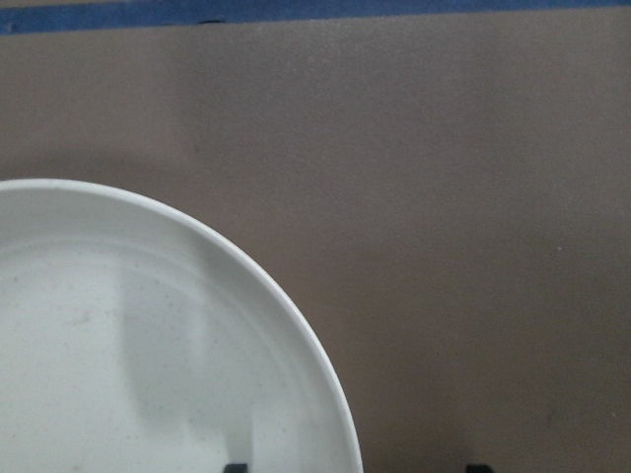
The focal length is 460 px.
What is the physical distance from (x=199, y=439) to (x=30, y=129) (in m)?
0.130

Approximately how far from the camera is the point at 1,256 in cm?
16.1

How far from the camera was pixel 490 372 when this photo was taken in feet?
0.535

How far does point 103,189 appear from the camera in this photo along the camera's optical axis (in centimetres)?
14.7

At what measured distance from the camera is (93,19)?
0.548 feet

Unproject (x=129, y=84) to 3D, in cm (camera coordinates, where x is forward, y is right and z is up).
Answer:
(16.7, -6.8, 5.5)

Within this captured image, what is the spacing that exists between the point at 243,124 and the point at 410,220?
0.229ft

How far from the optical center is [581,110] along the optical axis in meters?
0.161

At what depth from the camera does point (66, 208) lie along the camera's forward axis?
152mm

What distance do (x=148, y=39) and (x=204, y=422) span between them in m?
0.140

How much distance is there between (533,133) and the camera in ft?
0.531

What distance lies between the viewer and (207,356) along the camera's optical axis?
16.4 cm

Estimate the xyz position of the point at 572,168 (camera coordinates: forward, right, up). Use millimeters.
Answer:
(162, 91, 24)

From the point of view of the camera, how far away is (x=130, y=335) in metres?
0.165

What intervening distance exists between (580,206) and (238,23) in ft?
0.456

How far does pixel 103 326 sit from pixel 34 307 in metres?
0.026

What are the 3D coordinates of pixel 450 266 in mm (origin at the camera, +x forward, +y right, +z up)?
(163, 48, -11)

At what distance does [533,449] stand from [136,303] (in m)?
0.152
